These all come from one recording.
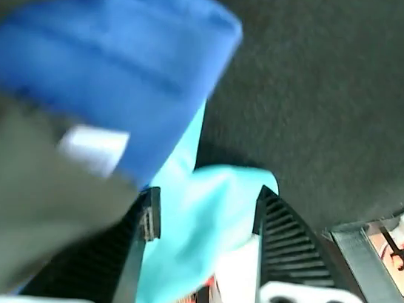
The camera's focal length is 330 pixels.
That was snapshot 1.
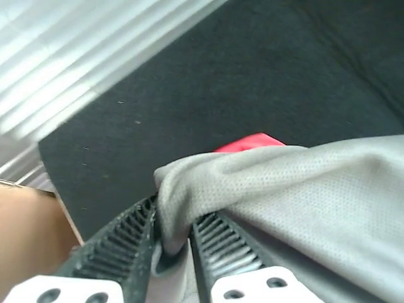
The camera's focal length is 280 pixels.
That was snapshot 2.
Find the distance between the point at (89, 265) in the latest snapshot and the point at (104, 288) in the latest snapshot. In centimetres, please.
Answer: About 1.3 cm.
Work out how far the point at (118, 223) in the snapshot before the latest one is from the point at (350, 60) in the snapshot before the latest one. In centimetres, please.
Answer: approx 11.7 cm
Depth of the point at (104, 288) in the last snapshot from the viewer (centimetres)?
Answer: Close to 7.0 cm.
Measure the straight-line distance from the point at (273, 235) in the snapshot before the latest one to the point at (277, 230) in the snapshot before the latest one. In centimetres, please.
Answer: 0.3 cm
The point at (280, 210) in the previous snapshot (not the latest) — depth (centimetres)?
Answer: Roughly 11.1 cm from the viewpoint.
